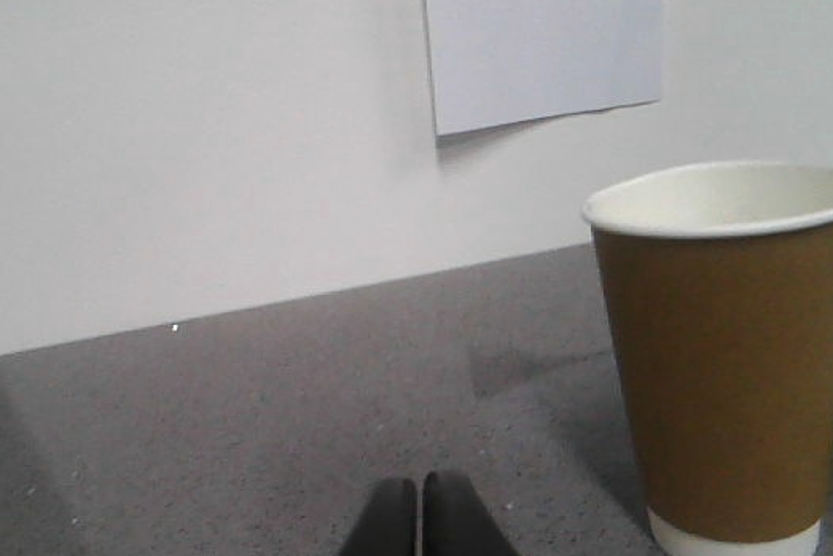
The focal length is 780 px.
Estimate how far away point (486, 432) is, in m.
0.385
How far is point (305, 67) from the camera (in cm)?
61.3
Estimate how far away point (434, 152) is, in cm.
65.0
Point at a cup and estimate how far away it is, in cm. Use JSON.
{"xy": [730, 365], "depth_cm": 23.5}
